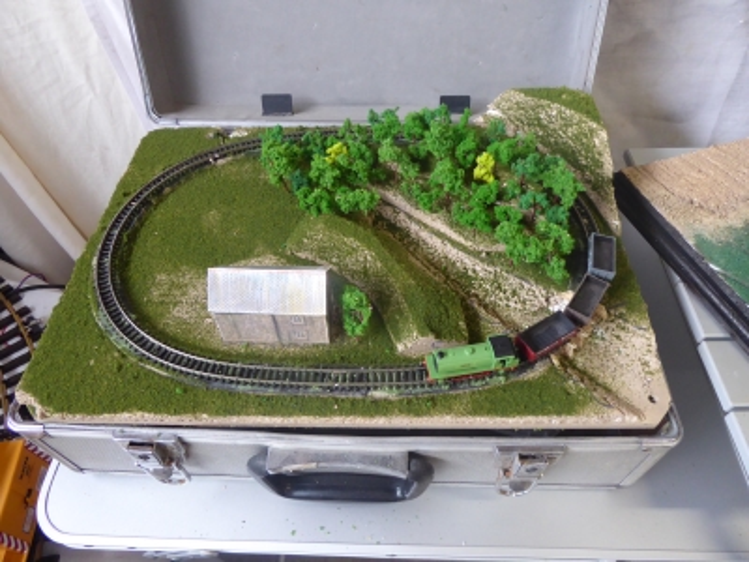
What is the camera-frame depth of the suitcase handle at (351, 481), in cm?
34.8
